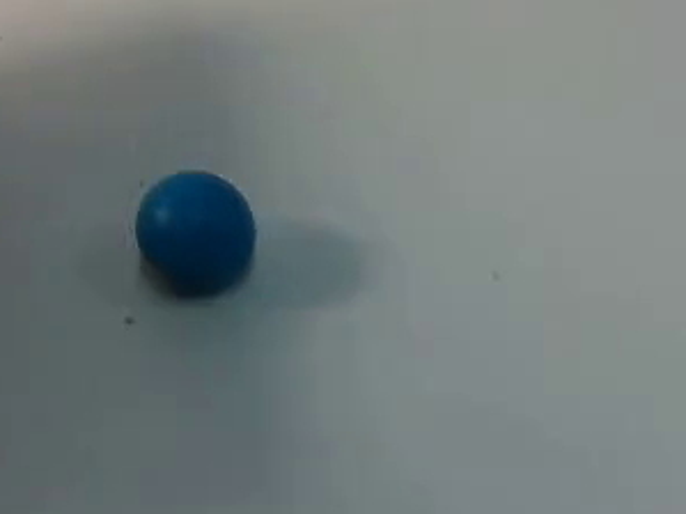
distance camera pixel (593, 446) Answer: 45.7 centimetres.
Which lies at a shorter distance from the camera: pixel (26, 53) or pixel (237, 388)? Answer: Pixel (237, 388).
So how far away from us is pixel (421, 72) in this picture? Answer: 61.0 centimetres.
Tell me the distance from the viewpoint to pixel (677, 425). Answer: 45.9 centimetres.
